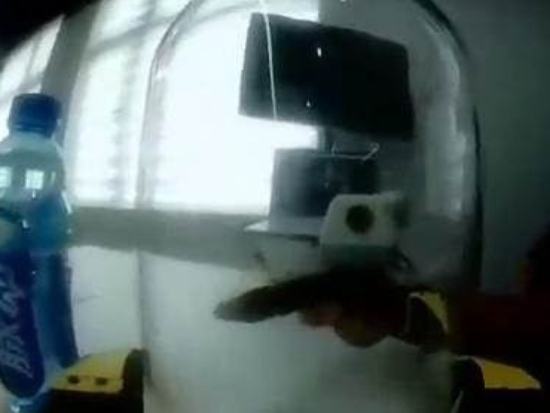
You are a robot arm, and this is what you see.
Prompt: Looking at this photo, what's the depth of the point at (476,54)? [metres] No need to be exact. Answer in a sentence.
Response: The point at (476,54) sits about 1.0 m away.

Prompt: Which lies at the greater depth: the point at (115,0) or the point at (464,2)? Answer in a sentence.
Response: The point at (115,0) is further away.

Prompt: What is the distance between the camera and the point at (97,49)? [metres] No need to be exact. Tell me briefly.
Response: Close to 1.7 m.

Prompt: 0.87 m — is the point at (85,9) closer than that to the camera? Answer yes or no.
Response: no

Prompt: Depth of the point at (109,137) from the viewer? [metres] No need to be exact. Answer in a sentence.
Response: It's 1.6 m away.

